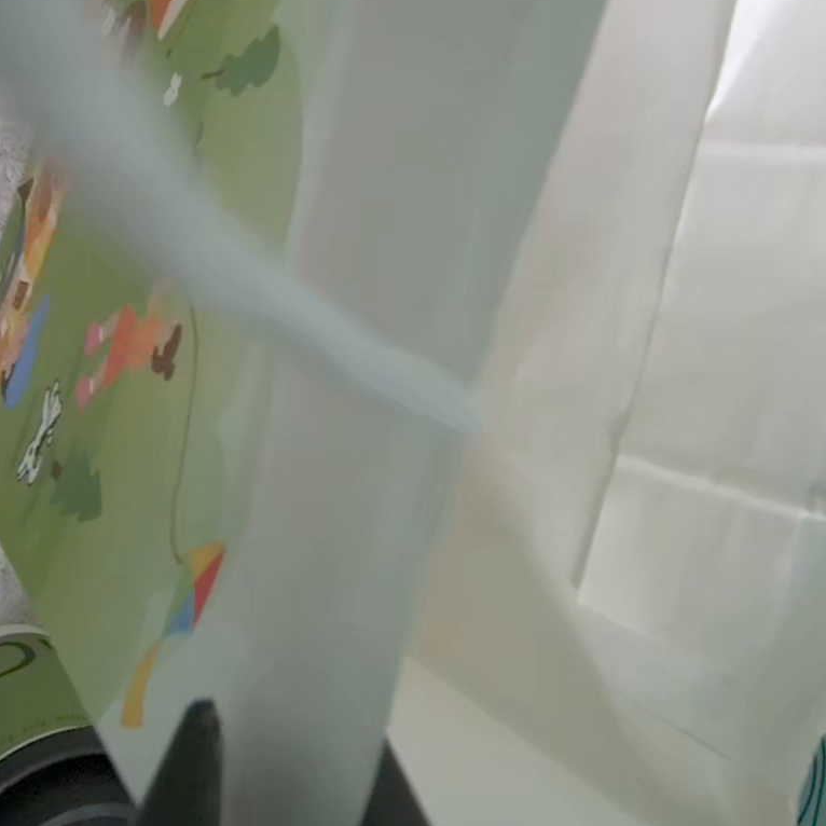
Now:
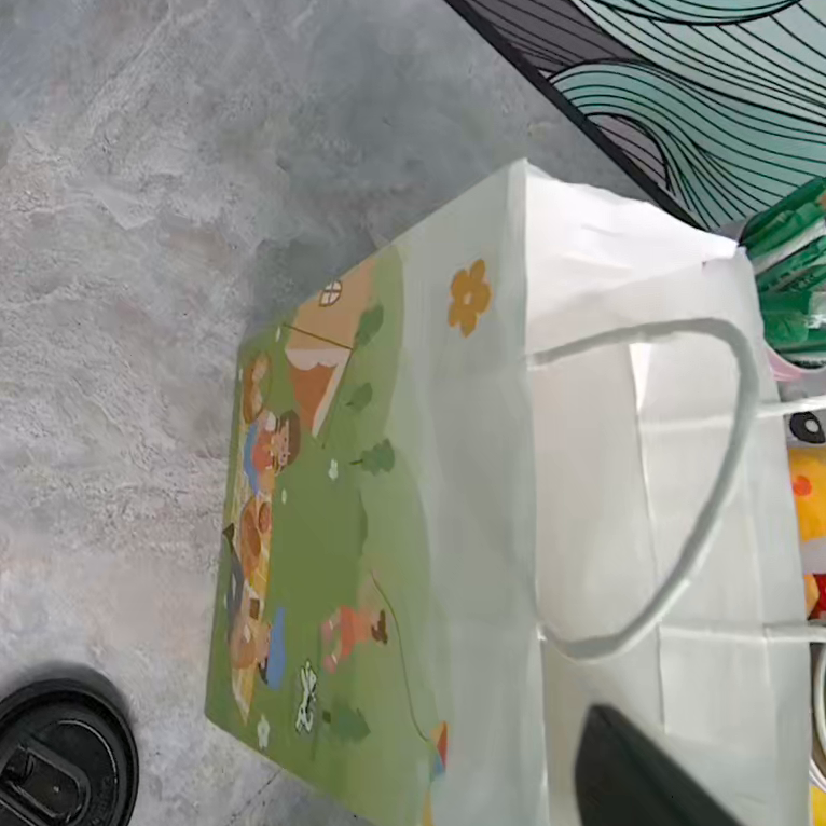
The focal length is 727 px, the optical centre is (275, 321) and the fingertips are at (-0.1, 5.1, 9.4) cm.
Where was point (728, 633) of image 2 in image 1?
[741, 489]
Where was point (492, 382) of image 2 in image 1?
out of view
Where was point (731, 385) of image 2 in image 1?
out of view
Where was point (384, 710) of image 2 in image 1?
[131, 486]
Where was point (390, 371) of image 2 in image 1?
out of view
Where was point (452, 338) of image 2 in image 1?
out of view
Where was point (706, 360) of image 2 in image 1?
out of view
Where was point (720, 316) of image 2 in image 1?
out of view
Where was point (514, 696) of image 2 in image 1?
[347, 541]
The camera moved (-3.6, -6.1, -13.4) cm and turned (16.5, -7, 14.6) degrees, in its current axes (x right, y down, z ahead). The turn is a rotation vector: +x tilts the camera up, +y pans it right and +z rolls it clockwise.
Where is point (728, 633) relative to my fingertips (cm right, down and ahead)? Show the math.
Same point in image 1: (741, 489)
Lens distortion: small
With the camera's turn undone = (741, 489) rotated by (-16.5, 7, -14.6) degrees = (996, 592)
Disparity in x = 996 - 728 = 268 px
Pixels from centre = 996 - 275 = 721 px
Depth = (focal length × move right - pixels from centre × move ahead) / disparity = (727 × (-3.6) - 721 × (-13.4)) / 268 = (-2617.2 - (-9661.4)) / 268 = 7044.2 / 268 = 26.3 cm
Right of the camera ≈ 16.5 cm
Down from the camera ≈ 10.5 cm
Offset = (right, down, depth) - fingertips = (16.5, 10.5, 26.3) - (-0.1, 5.1, 9.4) = (16.6, 5.4, 16.9) cm
Between the fingers? no
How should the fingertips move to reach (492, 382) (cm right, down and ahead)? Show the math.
Same point in image 1: out of view, so can't triangulate
Estimated depth ≈ 23.7 cm
Right of the camera ≈ 7.1 cm
Down from the camera ≈ 1.8 cm
Offset = (right, down, depth) - fingertips = (7.1, 1.8, 23.7) - (-0.1, 5.1, 9.4) = (7.2, -3.3, 14.3) cm
Between the fingers? no
